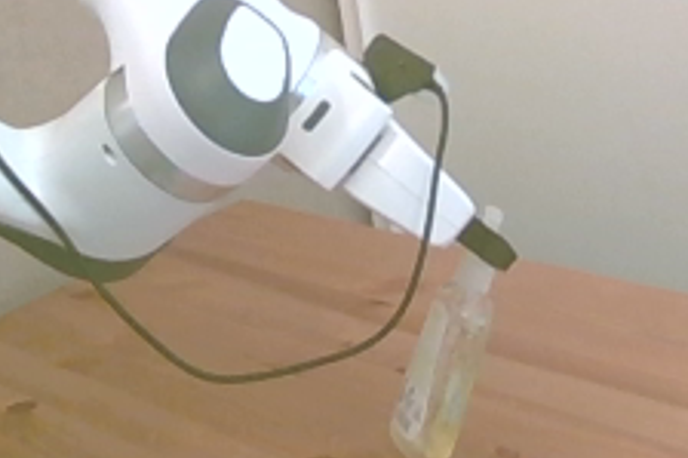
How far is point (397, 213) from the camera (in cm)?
72.7
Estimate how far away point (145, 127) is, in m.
0.646
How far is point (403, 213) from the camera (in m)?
0.728
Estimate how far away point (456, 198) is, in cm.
73.5
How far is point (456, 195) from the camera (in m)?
0.735
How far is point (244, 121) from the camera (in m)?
0.646
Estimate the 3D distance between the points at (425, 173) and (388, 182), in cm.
2.3
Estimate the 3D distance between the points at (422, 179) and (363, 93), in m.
0.062
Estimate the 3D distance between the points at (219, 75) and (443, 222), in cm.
17.7
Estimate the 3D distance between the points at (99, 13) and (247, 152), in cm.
12.8
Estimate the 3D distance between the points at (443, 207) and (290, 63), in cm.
13.1
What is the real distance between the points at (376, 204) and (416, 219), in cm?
2.7
